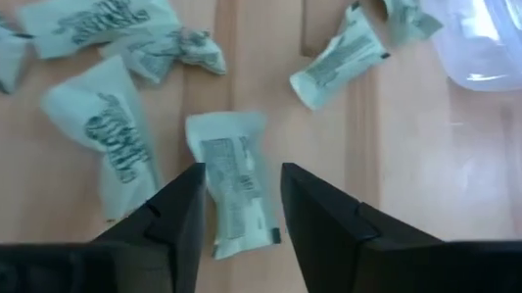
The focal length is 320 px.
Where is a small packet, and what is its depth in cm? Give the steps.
Pixel: (225, 133)
Edge pixels: (224, 112), (243, 250)
Span in pixels = √((243 − 224)² + (250 − 112)²) = 139 px
Actual span ≈ 5.9 cm
Distance from the camera = focal length × actual span / span in pixels = 320 × 5.9 / 139 = 13.6 cm
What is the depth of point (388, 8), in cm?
16.3
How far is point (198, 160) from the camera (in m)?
0.136
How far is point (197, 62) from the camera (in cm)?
13.8
